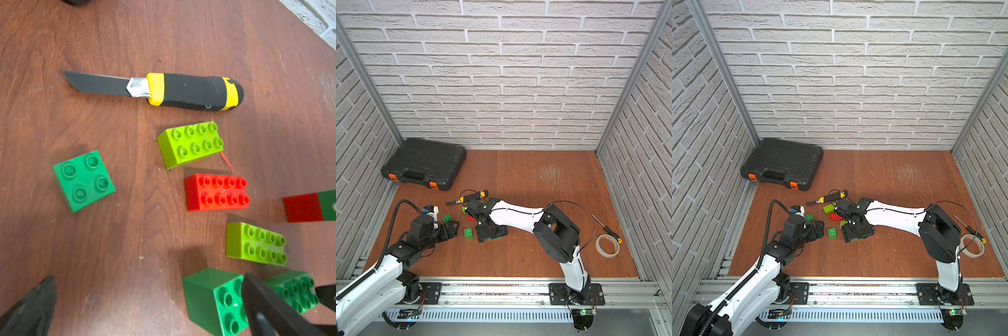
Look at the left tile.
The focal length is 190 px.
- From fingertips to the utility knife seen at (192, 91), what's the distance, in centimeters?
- 17.3 centimeters
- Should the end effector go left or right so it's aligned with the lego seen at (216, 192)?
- right
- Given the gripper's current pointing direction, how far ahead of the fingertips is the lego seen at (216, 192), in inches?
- 3.5 inches
